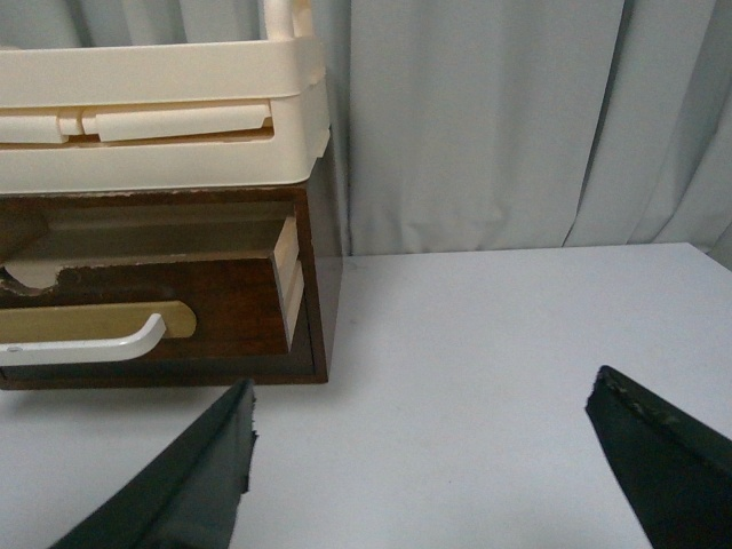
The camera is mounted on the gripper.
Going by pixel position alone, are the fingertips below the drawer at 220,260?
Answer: yes
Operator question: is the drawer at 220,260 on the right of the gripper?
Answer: no
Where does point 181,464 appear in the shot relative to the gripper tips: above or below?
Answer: below
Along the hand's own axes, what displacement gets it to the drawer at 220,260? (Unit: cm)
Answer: 10.3 cm to the left, then 6.7 cm down, then 18.5 cm forward
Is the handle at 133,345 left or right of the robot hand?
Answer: left
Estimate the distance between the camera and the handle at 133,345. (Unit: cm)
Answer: 28.5 cm
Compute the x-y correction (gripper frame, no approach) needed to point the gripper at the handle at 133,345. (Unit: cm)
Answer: 15.5 cm to the left, then 10.9 cm down
